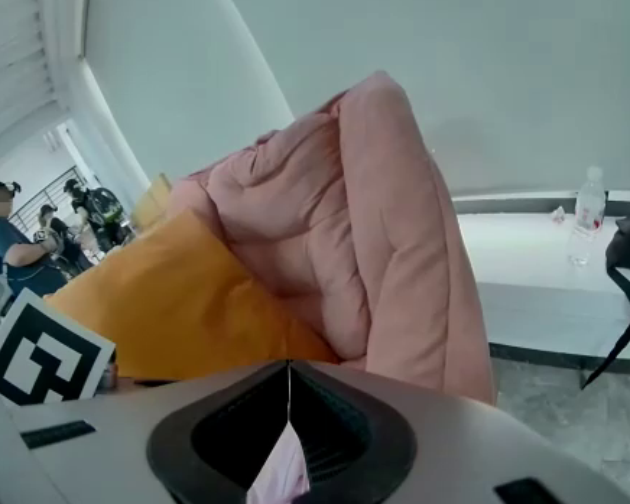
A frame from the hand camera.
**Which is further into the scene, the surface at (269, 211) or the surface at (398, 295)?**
the surface at (269, 211)

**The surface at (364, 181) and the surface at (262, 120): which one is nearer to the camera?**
the surface at (364, 181)

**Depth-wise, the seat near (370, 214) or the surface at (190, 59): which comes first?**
the seat near (370, 214)

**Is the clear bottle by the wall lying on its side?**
No, the clear bottle is standing upright.

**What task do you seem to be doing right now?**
You seem to be handling a small piece of pale pink cloth or tissue near a padded pink seat, perhaps to tidy up.

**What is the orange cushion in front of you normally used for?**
It is normally used for resting or leaning against comfortably.

